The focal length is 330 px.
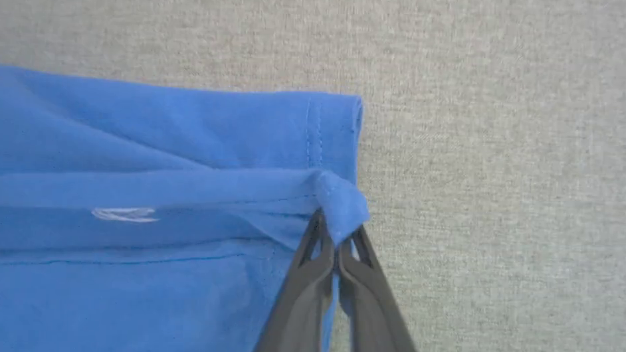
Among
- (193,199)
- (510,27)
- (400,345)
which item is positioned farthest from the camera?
(510,27)

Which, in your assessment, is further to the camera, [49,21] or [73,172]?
[49,21]

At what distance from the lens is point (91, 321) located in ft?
0.42

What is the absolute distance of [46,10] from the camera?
0.512ft

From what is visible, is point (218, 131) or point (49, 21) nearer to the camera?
point (218, 131)

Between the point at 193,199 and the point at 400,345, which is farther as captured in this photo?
the point at 193,199

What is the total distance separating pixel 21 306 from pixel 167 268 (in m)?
0.07

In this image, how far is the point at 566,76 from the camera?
137 millimetres

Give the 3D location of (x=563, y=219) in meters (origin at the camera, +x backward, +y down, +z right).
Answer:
(-0.130, 0.018, 0.103)

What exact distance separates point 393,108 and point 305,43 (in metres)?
0.05

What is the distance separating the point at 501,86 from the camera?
137 mm

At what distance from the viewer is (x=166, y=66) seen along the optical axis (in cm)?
14.7

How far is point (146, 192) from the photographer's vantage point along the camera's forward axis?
0.397 ft

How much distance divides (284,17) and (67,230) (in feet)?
0.42

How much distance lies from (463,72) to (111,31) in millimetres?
158

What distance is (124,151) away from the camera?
0.13 m

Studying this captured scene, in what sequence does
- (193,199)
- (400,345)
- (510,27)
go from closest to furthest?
1. (400,345)
2. (193,199)
3. (510,27)

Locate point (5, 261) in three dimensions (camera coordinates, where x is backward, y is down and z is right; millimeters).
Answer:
(-136, 36, -129)

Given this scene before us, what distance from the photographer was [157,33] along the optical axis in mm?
149

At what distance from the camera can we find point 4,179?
12.9 cm

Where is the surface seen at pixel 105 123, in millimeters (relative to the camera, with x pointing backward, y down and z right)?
(-132, -21, -82)

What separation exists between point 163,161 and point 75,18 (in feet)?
0.30
